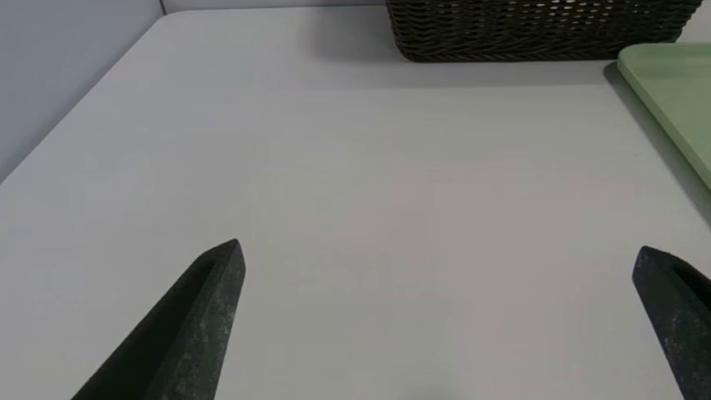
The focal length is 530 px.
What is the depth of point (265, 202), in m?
0.305
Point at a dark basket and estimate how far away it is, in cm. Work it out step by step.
Pixel: (466, 17)
Opposite edges: (391, 18), (688, 18)
Apparent size = 688 − 391 = 297 px
True size ≈ 23.9 cm
Depth = focal length × true size / apparent size = 530 × 23.9 / 297 = 42.6 cm
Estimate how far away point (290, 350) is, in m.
0.225
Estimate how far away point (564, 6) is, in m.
0.407
